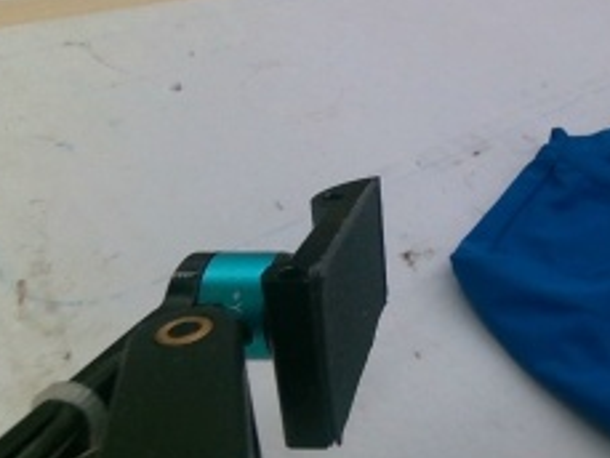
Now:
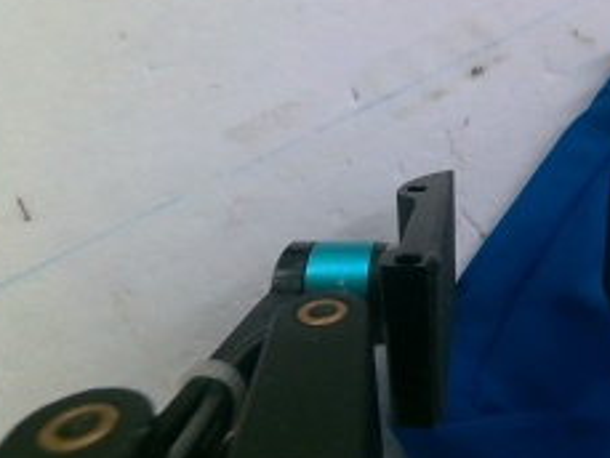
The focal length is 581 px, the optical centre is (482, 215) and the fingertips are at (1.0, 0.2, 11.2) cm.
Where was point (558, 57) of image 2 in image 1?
[516, 147]
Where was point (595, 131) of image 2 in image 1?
[534, 168]
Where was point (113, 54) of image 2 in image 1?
[305, 150]
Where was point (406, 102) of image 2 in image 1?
[443, 165]
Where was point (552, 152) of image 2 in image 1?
[514, 181]
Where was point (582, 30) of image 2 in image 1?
[528, 135]
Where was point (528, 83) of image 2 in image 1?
[502, 157]
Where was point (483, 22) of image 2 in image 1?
[478, 133]
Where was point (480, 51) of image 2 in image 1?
[478, 145]
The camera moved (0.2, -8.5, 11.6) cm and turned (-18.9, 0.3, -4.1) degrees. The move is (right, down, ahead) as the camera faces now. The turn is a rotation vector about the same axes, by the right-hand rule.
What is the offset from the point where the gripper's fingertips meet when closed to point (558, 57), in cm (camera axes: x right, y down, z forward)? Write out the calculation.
In image 1: (516, 147)
Lens distortion: small
Without the rotation = (516, 147) rotated by (18.9, -0.3, 4.1) degrees = (529, -60)
Disparity in y = -60 − 57 = -117 px
Pixels from centre = -60 − 215 = -275 px
Depth = (focal length × move down − pixels from centre × move ahead) / disparity = (581 × (-8.5) − (-275) × 11.6) / (-117) = (-4938.5 − (-3190)) / (-117) = -1748.5 / (-117) = 14.9 cm
Right of the camera = (x − centre x) × depth / focal length = (558 − 482) × 14.9 / 581 = 1.9 cm
Down from the camera = (y − centre y) × depth / focal length = (57 − 215) × 14.9 / 581 = -4.1 cm
Offset = (right, down, depth) − fingertips = (1.9, -4.1, 14.9) − (1.0, 0.2, 11.2) = (0.9, -4.3, 3.7) cm
Between the fingers? no
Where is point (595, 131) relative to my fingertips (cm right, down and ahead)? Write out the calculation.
In image 1: (534, 168)
Lens distortion: small
Without the rotation = (534, 168) rotated by (18.9, -0.3, 4.1) degrees = (546, -33)
Disparity in y = -33 − 131 = -164 px
Pixels from centre = -33 − 215 = -248 px
Depth = (focal length × move down − pixels from centre × move ahead) / disparity = (581 × (-8.5) − (-248) × 11.6) / (-164) = (-4938.5 − (-2876.8)) / (-164) = -2061.7 / (-164) = 12.6 cm
Right of the camera = (x − centre x) × depth / focal length = (595 − 482) × 12.6 / 581 = 2.5 cm
Down from the camera = (y − centre y) × depth / focal length = (131 − 215) × 12.6 / 581 = -1.8 cm
Offset = (right, down, depth) − fingertips = (2.5, -1.8, 12.6) − (1.0, 0.2, 11.2) = (1.5, -2.0, 1.4) cm
Between the fingers? no
